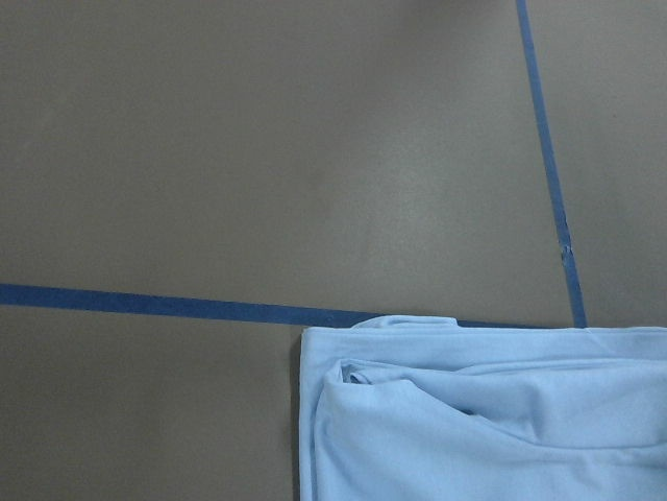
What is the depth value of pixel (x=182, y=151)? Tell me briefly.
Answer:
The camera is separated from pixel (x=182, y=151) by 28.1 centimeters.
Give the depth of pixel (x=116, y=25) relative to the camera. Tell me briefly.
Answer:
The depth of pixel (x=116, y=25) is 29.8 centimeters.
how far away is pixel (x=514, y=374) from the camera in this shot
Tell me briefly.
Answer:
Pixel (x=514, y=374) is at a depth of 26.6 centimeters.
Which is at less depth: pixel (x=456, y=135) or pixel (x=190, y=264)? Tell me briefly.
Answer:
In the comparison between pixel (x=456, y=135) and pixel (x=190, y=264), the closer to the camera is pixel (x=190, y=264).
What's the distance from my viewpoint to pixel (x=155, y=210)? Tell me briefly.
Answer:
The range from the camera to pixel (x=155, y=210) is 26.4 centimeters.
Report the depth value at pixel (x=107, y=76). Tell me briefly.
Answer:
Looking through the camera, pixel (x=107, y=76) is about 28.5 centimeters away.
